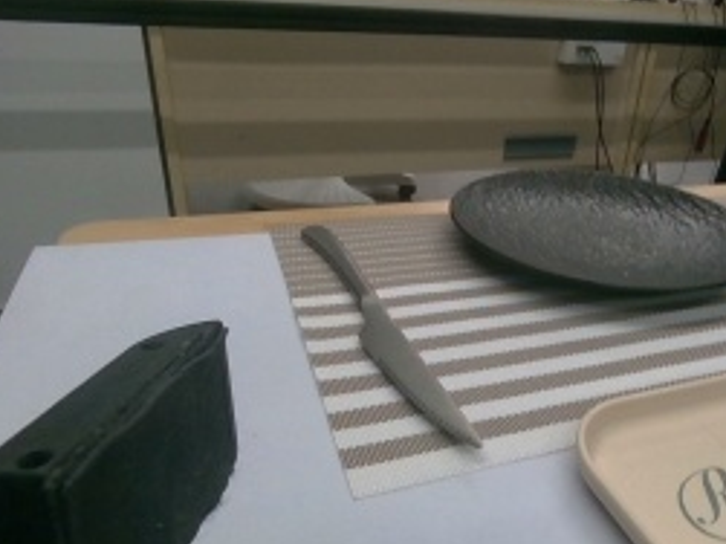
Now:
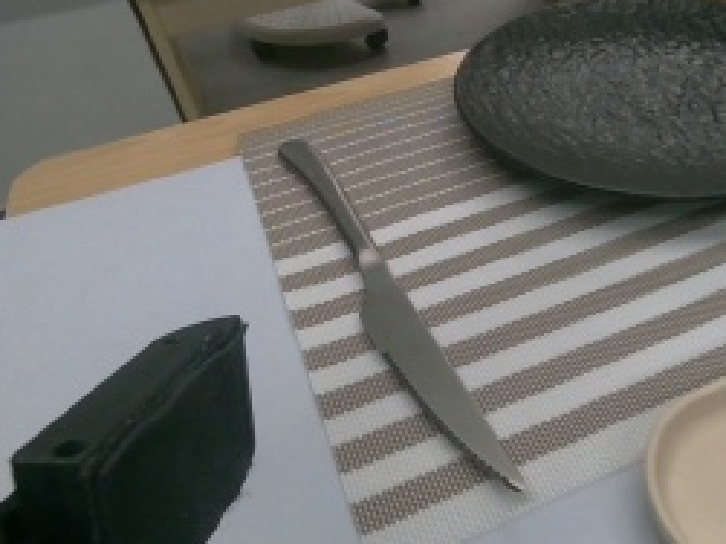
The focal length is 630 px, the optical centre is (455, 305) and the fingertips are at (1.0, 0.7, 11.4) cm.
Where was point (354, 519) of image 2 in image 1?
[341, 459]
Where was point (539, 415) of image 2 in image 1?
[497, 412]
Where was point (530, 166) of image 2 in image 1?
[506, 256]
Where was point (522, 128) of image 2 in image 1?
[500, 237]
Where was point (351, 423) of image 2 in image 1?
[345, 401]
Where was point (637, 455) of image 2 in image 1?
[572, 443]
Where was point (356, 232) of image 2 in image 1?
[361, 286]
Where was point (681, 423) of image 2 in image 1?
[606, 419]
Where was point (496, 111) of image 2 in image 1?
[482, 224]
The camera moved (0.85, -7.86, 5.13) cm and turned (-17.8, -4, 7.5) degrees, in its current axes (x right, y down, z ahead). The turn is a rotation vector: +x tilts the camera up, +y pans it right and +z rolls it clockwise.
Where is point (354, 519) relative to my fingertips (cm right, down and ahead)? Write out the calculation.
Same point in image 1: (341, 459)
Lens distortion: small
Without the rotation = (341, 459) rotated by (17.8, 4, -7.5) degrees = (396, 270)
Disparity in y = 270 - 519 = -249 px
Pixels from centre = 270 - 305 = -35 px
Depth = (focal length * move down - pixels from centre * move ahead) / disparity = (630 * (-7.86) - (-35) * 5.13) / (-249) = (-4951.8 - (-179.55)) / (-249) = -4772.25 / (-249) = 19.2 cm
Right of the camera = (x - centre x) * depth / focal length = (354 - 455) * 19.2 / 630 = -3.1 cm
Down from the camera = (y - centre y) * depth / focal length = (519 - 305) * 19.2 / 630 = 6.5 cm
Offset = (right, down, depth) - fingertips = (-3.1, 6.5, 19.2) - (1.0, 0.7, 11.4) = (-4.1, 5.8, 7.8) cm
Would the fingertips close on that exact spot? no
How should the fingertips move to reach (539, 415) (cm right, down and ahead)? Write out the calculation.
Same point in image 1: (497, 412)
Lens distortion: small
Without the rotation = (497, 412) rotated by (17.8, 4, -7.5) degrees = (542, 206)
Disparity in y = 206 - 415 = -209 px
Pixels from centre = 206 - 305 = -99 px
Depth = (focal length * move down - pixels from centre * move ahead) / disparity = (630 * (-7.86) - (-99) * 5.13) / (-209) = (-4951.8 - (-507.87)) / (-209) = -4443.93 / (-209) = 21.3 cm
Right of the camera = (x - centre x) * depth / focal length = (539 - 455) * 21.3 / 630 = 2.8 cm
Down from the camera = (y - centre y) * depth / focal length = (415 - 305) * 21.3 / 630 = 3.7 cm
Offset = (right, down, depth) - fingertips = (2.8, 3.7, 21.3) - (1.0, 0.7, 11.4) = (1.8, 3.0, 9.9) cm
Would the fingertips close on that exact spot? no
